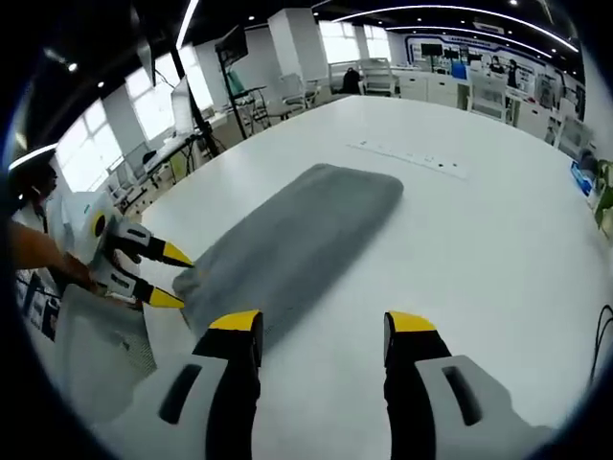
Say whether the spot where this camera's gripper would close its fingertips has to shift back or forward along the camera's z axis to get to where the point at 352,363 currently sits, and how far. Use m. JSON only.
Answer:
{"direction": "forward", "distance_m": 0.028}

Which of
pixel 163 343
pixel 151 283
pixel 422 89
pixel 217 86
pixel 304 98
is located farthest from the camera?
pixel 217 86

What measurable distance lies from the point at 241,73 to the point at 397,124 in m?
4.618

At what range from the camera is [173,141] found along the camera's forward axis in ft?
2.458

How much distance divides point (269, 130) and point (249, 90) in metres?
1.208

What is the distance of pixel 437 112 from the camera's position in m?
0.605

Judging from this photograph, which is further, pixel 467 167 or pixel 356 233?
pixel 467 167

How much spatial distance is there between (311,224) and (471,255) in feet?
0.741

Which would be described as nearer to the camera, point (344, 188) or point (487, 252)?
point (487, 252)

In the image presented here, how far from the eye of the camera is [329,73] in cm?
236.3

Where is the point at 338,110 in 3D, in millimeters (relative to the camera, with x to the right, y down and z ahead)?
(93, -490, 776)

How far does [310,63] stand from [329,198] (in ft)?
15.981

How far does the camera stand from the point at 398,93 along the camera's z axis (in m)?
2.177

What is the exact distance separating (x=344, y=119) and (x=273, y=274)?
625 mm

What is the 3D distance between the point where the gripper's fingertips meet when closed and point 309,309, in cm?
9.0

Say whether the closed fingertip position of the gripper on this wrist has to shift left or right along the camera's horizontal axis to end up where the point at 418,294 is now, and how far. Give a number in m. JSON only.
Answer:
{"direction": "right", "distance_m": 0.097}

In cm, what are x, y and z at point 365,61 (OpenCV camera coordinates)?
(67.9, -228.6, 211.5)

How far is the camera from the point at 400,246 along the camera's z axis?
0.238m

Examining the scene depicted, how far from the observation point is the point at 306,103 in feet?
10.092

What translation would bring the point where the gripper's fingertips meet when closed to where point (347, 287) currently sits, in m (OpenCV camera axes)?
(0.022, 0.015, 0.090)

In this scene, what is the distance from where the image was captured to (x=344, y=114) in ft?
2.328

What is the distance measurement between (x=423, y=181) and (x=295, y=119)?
2.212ft

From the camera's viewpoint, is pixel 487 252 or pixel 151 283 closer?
pixel 487 252

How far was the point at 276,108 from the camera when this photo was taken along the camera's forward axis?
2.895 metres

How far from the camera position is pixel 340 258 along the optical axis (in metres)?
0.247

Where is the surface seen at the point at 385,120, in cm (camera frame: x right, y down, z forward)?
(22.7, -34.5, 58.4)

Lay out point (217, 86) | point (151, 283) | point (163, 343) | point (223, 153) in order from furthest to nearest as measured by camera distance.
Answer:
point (217, 86)
point (223, 153)
point (151, 283)
point (163, 343)
